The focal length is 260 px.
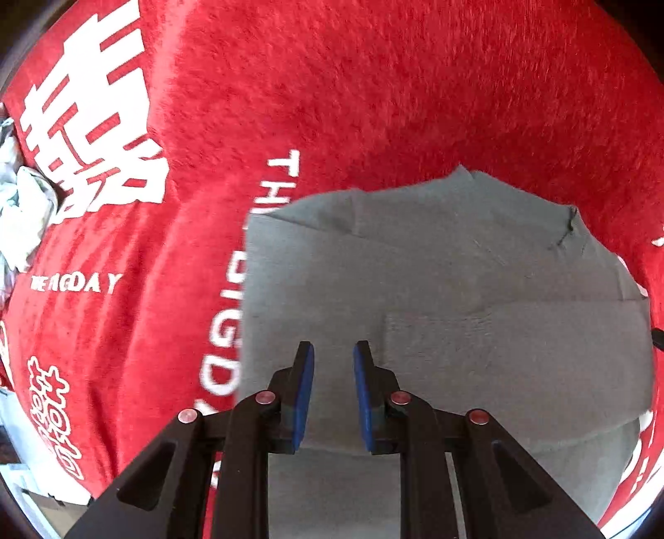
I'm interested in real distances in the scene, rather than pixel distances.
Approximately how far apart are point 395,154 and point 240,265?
0.543 feet

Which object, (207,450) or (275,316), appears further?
(275,316)

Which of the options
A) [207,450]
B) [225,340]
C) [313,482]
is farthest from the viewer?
[225,340]

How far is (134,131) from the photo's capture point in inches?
8.88

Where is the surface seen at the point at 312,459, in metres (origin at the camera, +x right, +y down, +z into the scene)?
(-0.012, 0.118, 0.134)

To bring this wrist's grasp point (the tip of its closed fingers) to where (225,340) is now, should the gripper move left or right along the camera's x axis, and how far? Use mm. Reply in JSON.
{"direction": "left", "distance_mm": 79}

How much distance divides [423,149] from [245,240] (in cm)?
17.0

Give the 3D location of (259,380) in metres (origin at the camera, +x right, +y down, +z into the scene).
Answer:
(-0.045, 0.066, 0.149)

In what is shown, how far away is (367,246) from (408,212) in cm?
4.9

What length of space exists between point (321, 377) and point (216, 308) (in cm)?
10.3

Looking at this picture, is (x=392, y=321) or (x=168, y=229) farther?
(x=168, y=229)

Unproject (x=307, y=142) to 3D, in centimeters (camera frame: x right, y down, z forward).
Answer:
(-2.1, -12.4, 21.4)

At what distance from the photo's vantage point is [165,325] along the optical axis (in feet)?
0.643

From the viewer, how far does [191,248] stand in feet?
0.747

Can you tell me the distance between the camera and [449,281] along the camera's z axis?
0.552ft

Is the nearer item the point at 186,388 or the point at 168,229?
the point at 186,388

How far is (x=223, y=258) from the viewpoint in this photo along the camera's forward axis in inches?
8.33

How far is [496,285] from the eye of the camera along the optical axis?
16.2 centimetres

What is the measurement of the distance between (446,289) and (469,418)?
0.378 ft

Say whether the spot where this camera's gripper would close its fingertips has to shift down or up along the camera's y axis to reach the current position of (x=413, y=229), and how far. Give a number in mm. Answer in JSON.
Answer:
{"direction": "up", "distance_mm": 71}

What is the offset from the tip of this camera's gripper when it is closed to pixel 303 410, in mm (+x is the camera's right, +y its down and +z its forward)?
(-9, 12, -50)

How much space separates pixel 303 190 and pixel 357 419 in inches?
7.76

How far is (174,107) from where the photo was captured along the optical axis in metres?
0.182

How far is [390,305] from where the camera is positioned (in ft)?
0.544

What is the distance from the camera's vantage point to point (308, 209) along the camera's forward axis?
0.205m

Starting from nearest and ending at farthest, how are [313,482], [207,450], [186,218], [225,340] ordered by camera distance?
[207,450]
[313,482]
[225,340]
[186,218]

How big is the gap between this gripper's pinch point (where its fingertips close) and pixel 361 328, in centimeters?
3.7
